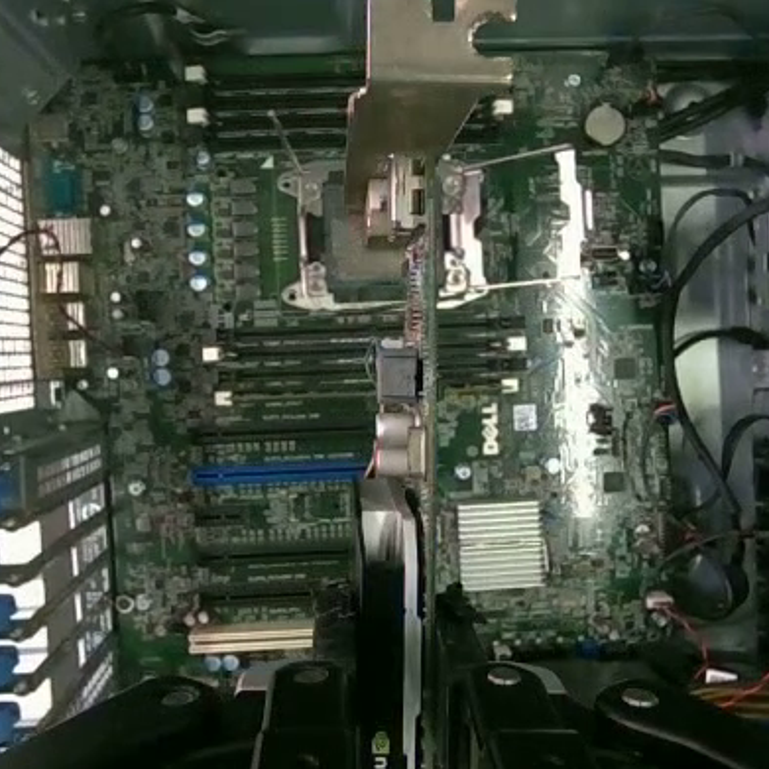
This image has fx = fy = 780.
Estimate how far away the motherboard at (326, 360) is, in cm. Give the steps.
Real size ≈ 29.5 cm
Endpoints: (67, 380), (653, 336)
Size in pixels = sqrt((653 - 67)^2 + (380 - 336)^2) = 588 px
Depth = focal length * real size / size in pixels = 780 * 29.5 / 588 = 39.1 cm
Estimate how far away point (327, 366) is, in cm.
38.8
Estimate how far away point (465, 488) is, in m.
0.394
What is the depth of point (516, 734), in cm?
8.9
